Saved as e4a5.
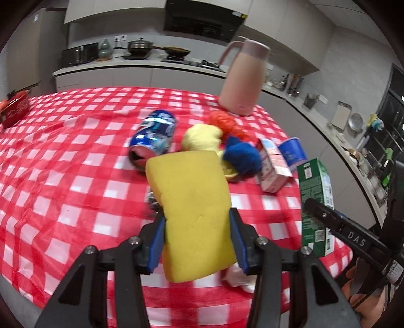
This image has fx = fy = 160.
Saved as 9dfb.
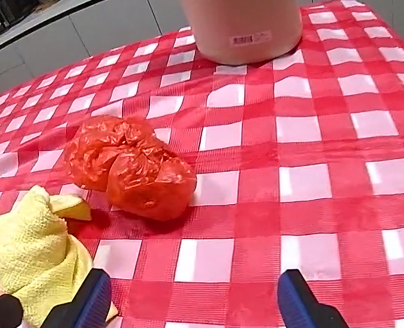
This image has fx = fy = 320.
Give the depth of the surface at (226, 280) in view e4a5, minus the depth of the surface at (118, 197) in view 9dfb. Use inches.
-2.1 in
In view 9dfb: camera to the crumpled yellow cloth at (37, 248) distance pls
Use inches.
Around 7.1 in
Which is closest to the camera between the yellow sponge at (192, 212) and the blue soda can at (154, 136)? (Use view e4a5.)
The yellow sponge
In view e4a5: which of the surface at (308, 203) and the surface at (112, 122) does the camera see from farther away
The surface at (112, 122)
